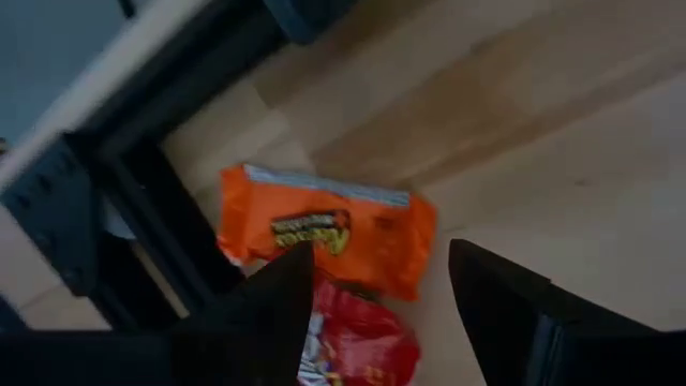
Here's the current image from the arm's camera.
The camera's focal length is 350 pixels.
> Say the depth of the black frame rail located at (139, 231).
14.2 cm
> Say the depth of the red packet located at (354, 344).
12.7 cm
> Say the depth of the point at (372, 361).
12.8 cm
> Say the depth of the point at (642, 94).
9.7 cm
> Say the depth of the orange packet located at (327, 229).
12.9 cm
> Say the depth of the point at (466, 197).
12.0 cm
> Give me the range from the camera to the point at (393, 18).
10.9 cm
